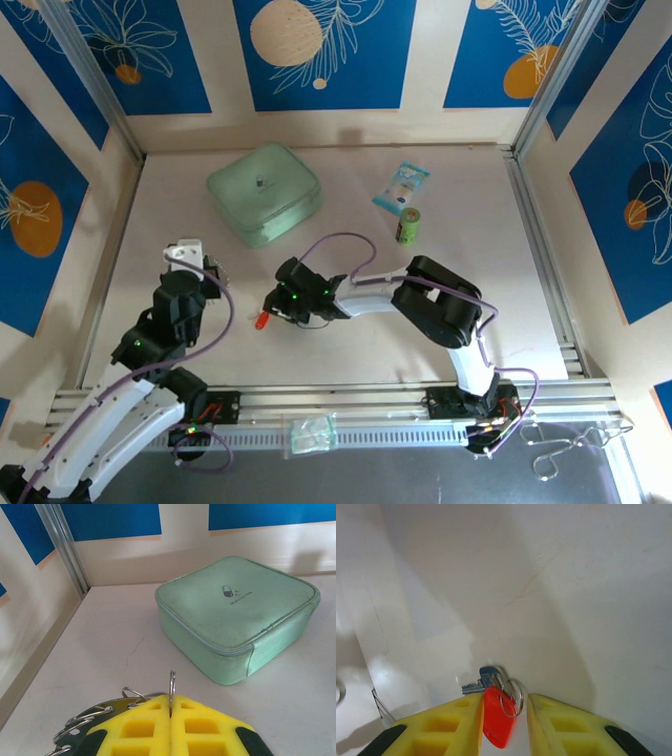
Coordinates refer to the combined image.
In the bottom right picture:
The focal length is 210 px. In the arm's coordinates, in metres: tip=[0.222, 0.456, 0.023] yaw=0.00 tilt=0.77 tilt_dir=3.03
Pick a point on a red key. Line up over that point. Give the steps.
Red key: at (495, 719)
Where the gripper would land: (517, 695)
Offset right in the picture ≈ -0.009 m
Offset up in the picture ≈ -0.018 m
Picture right, in the arm's axes = (cos(yaw), sin(yaw)) = (cos(0.00), sin(0.00)) = (1.000, 0.000)
Picture up, in the arm's axes = (-sin(yaw), cos(yaw)) = (0.000, 1.000)
Move = offset right × picture right + offset up × picture up = -0.009 × (1.000, 0.000) + (-0.018) × (0.000, 1.000) = (-0.009, -0.018) m
New position = tip + move = (0.222, 0.456) + (-0.009, -0.018) = (0.213, 0.438) m
Length of the move = √((-0.009)² + (-0.018)²) = 0.02012 m
Lined up to begin with (within 0.02 m)? 0.02012 ≥ 0.02, so no
